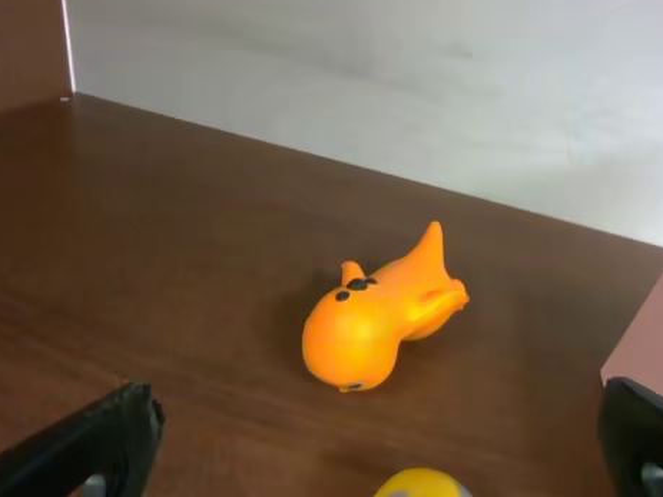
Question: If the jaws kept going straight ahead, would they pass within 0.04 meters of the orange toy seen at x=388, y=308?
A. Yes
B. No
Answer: B

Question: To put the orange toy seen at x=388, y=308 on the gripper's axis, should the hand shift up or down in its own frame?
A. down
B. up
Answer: A

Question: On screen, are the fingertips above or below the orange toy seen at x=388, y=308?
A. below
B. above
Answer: A

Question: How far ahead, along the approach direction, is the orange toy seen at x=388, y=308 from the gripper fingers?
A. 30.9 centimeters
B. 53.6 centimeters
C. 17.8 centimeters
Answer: C

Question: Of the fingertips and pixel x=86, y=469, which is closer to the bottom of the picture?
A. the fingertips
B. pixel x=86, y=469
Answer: B

